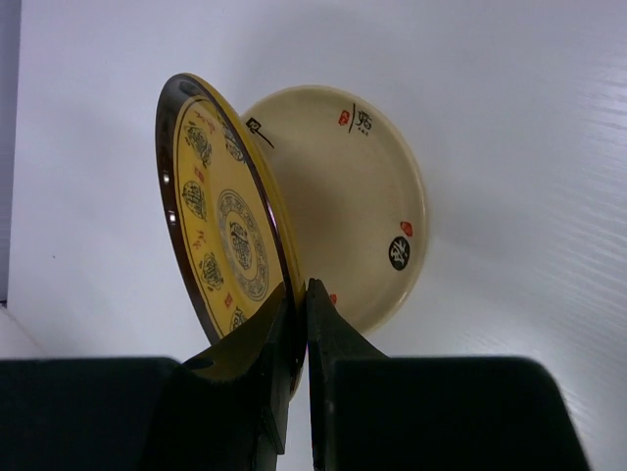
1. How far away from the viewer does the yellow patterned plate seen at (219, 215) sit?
The range from the camera to the yellow patterned plate seen at (219, 215) is 202mm.
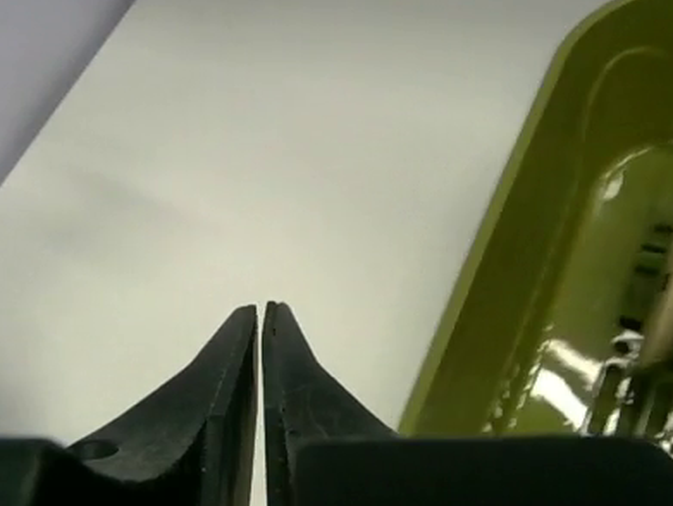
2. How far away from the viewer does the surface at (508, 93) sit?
The range from the camera to the surface at (508, 93) is 621mm.
